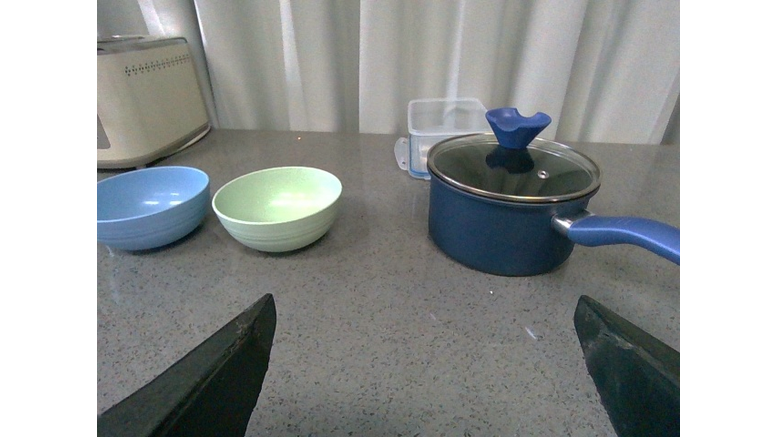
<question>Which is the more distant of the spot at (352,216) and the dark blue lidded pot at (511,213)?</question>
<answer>spot at (352,216)</answer>
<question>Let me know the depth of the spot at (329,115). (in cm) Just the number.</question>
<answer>74.8</answer>
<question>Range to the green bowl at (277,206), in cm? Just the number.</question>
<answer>44.2</answer>
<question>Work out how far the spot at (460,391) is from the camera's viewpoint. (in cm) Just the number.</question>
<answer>24.6</answer>
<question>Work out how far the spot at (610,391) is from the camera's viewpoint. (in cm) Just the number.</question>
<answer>8.6</answer>
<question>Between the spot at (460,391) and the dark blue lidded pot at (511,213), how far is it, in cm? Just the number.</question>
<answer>14.9</answer>
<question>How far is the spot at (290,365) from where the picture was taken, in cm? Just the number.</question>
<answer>26.5</answer>
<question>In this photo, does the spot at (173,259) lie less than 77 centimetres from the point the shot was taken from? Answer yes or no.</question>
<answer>yes</answer>
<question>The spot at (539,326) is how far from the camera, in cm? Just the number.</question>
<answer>29.6</answer>
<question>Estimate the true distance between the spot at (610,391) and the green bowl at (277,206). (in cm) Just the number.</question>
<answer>40.7</answer>
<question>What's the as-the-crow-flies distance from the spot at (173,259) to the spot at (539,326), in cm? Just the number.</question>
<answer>36.2</answer>
